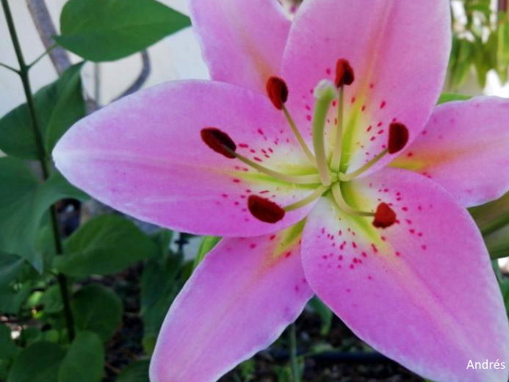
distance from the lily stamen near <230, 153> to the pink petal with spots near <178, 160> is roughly 0.02 m
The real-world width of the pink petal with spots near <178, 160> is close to 0.06 m.
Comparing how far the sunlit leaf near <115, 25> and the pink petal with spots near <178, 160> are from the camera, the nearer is the pink petal with spots.
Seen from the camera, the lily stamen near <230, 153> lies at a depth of 0.37 m.
